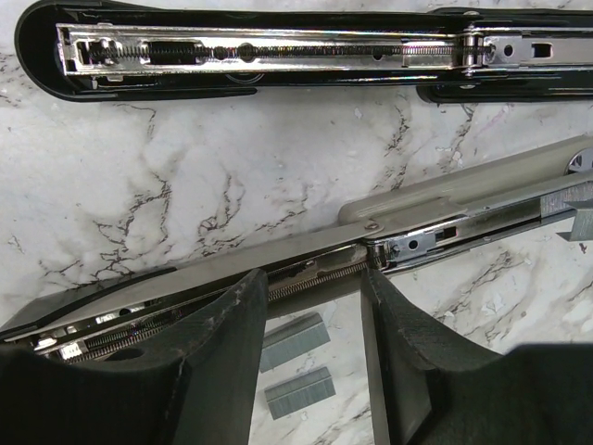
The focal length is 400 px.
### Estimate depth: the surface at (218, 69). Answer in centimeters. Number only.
12.7

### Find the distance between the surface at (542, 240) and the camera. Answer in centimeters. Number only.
21.3

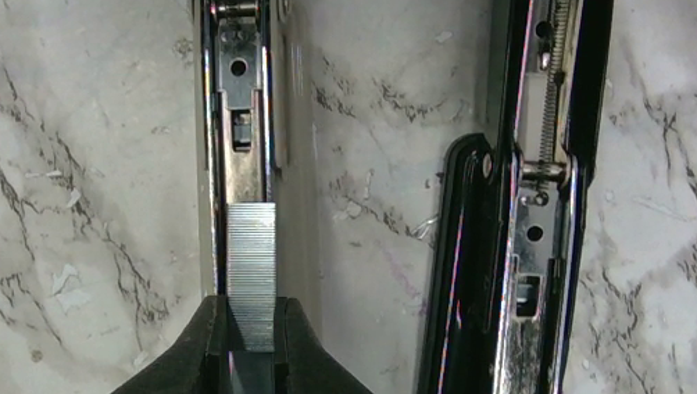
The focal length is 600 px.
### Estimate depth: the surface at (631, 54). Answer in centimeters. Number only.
17.6

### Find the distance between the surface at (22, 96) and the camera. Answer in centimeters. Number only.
17.8

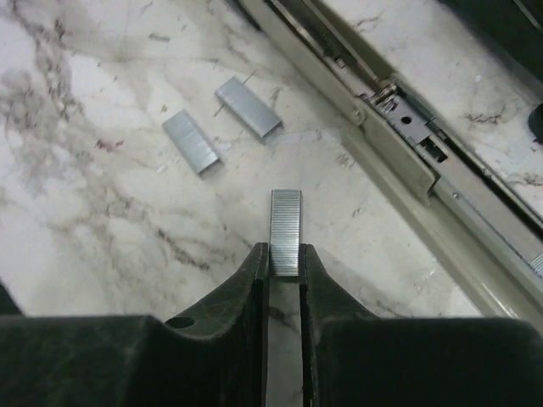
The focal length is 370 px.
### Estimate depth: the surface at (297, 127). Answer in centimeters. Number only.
17.3

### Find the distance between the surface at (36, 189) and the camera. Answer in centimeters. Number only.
18.8

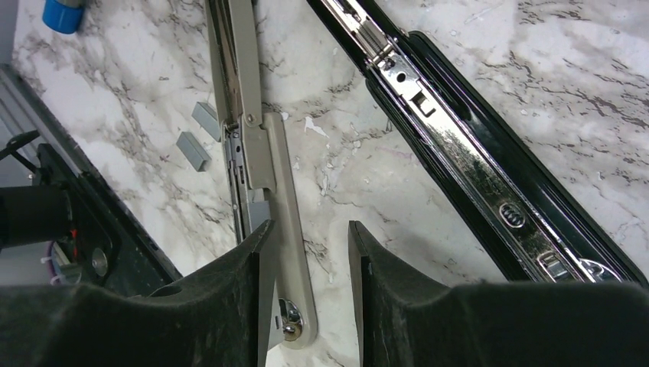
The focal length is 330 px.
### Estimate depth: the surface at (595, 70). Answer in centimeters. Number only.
12.9

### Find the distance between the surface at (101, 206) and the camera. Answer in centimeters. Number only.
34.9

